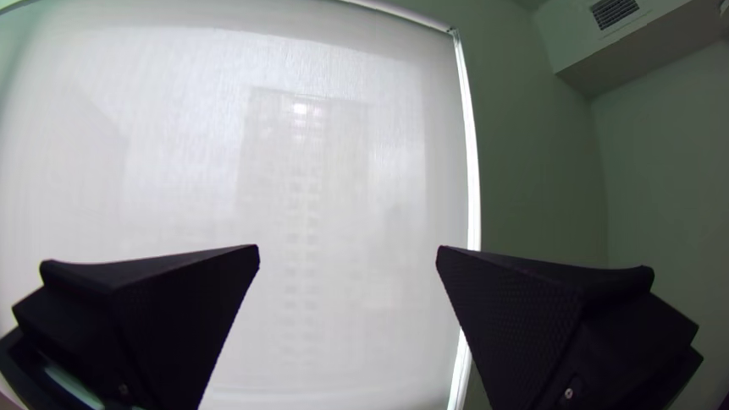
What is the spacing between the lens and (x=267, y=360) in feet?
1.71

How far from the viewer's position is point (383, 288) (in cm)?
62.1

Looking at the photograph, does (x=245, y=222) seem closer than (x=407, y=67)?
Yes

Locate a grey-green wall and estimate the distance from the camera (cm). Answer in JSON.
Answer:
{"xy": [535, 155], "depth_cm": 83.7}

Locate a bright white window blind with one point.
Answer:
[324, 197]

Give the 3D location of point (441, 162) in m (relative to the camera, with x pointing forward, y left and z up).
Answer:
(0.693, -0.190, 0.102)

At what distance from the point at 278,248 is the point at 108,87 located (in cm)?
53.1

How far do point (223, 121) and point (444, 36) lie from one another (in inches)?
26.17

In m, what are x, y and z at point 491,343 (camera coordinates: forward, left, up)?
(0.073, -0.037, -0.041)

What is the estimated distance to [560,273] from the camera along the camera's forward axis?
53mm

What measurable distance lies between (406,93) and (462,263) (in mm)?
654

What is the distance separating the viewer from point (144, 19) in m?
0.43

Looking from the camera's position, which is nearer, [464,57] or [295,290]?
[295,290]

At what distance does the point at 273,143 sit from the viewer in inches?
21.58

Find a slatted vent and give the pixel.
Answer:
(615, 9)

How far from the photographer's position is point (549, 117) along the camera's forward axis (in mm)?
902

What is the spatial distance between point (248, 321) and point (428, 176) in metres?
0.51

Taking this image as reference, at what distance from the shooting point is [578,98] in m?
1.04

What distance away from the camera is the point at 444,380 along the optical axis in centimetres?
67.2
